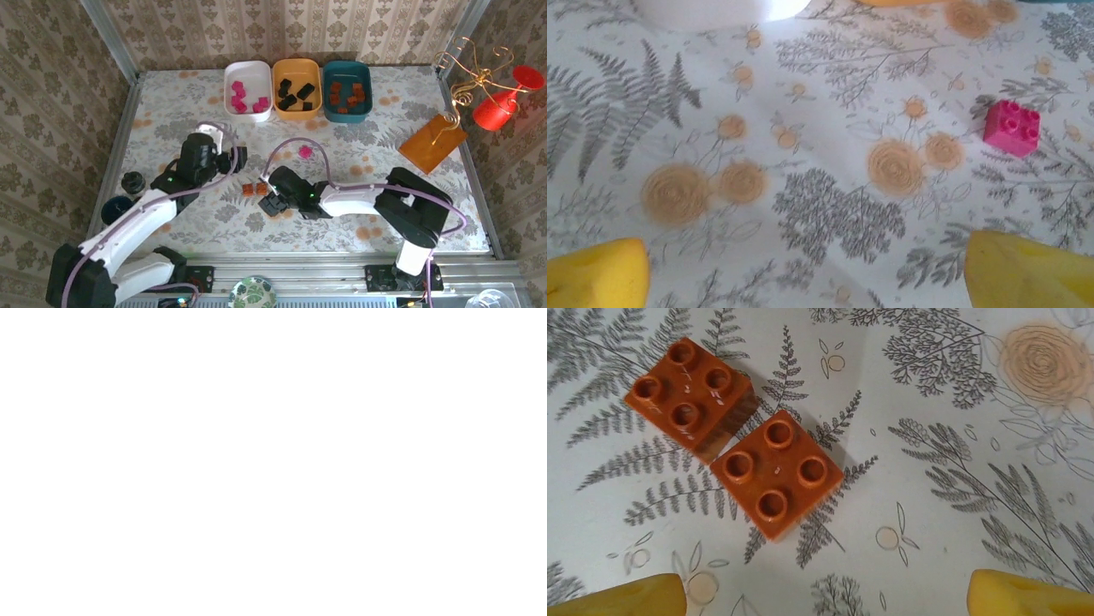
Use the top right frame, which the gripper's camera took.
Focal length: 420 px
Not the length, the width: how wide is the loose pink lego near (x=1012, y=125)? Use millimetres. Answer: 39
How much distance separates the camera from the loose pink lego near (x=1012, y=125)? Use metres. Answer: 0.300
